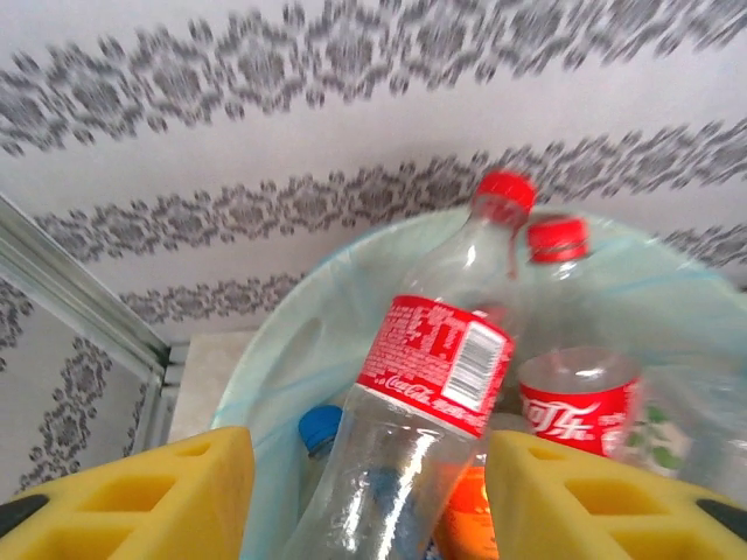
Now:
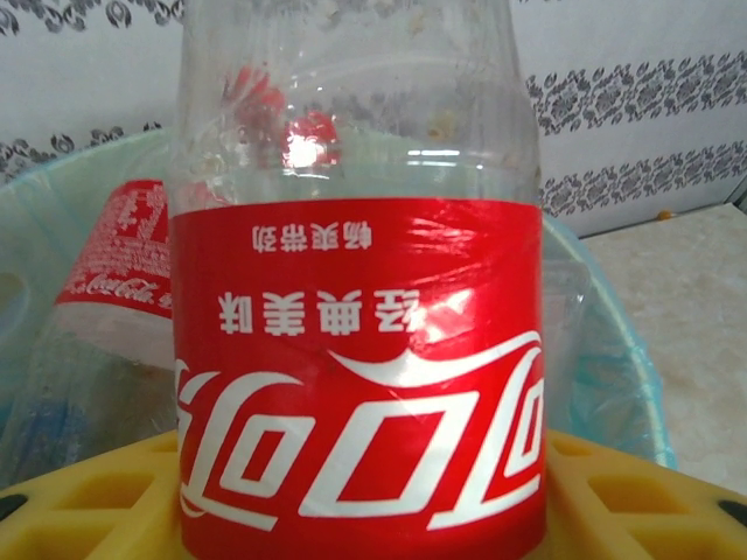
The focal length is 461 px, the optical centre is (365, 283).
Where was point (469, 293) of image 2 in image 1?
out of view
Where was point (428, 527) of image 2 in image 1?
out of view
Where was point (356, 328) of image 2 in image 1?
out of view
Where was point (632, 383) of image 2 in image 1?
out of view
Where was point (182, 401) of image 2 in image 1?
moved
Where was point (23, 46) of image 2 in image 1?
[325, 114]
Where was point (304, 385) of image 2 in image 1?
out of view
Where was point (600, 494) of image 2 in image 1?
on the gripper
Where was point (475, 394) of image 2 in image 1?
out of view
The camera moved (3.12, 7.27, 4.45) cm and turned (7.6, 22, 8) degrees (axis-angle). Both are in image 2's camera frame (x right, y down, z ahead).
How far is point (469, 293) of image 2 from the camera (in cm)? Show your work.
In image 1: out of view, so can't triangulate
Depth by eye ≈ 5.6 cm
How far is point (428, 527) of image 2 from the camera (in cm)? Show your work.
In image 1: out of view, so can't triangulate
Depth by eye ≈ 5.2 cm
